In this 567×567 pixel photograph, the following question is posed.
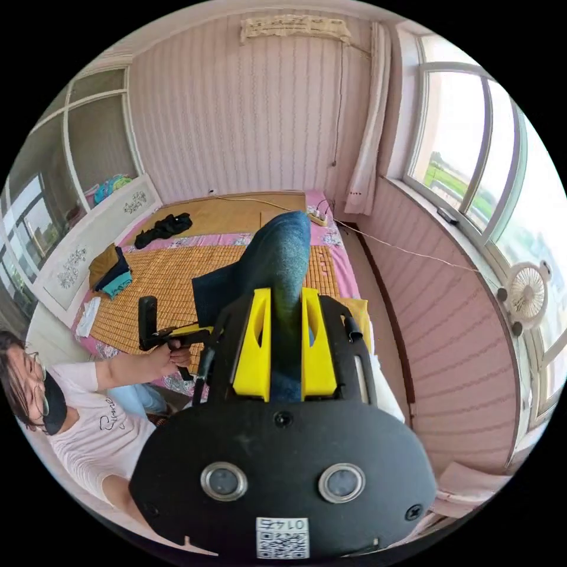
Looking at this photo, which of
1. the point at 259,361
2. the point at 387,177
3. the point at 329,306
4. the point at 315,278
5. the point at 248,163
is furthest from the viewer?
the point at 248,163

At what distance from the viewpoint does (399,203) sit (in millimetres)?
1150

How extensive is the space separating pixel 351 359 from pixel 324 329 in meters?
0.021

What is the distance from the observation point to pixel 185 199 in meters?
1.859

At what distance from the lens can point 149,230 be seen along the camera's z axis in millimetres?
1280

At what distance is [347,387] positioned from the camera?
0.057m

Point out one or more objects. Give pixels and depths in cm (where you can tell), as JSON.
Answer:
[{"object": "fan", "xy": [526, 296]}, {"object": "jeans", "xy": [278, 254]}, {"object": "black garment", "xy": [163, 227], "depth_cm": 126.3}]

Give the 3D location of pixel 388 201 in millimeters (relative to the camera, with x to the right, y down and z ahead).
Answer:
(1019, -874, 1312)

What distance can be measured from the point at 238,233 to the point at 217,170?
1145 millimetres

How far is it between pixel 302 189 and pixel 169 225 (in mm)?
1550

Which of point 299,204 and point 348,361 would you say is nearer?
point 348,361

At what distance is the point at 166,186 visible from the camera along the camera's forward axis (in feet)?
5.436

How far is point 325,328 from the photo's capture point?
3.26 inches

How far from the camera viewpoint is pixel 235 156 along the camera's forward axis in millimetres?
1495

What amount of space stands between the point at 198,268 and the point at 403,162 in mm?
2043

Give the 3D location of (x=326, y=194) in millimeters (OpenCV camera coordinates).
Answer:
(519, -1200, 1857)

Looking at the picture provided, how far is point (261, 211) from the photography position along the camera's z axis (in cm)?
147.5

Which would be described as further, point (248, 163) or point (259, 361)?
point (248, 163)
